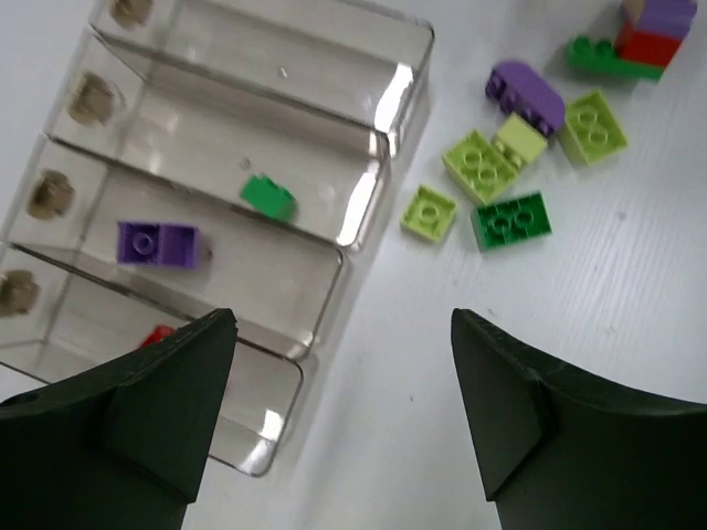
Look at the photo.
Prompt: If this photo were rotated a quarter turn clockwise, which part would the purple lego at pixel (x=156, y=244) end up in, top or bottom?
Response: Top.

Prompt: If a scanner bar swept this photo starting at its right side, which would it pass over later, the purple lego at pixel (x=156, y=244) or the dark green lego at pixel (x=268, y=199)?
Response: The purple lego.

